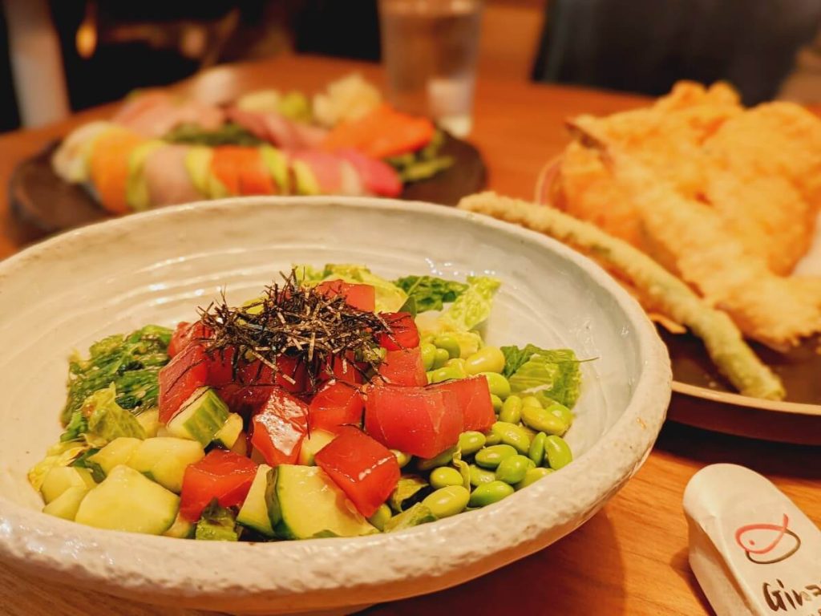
Q: Tell me the distance from the viewpoint to the cucumber cube at pixel (129, 504). [centimetres] Roughly is fine.
A: Depth: 31 cm.
Q: Identify whichever of the fried tempura piece at pixel (646, 283) and the sushi plate lies farther from the camera.
A: The sushi plate, I'd say.
Q: The sushi plate: how long, in centimetres? Roughly is fine.
A: Looks like 27 cm.
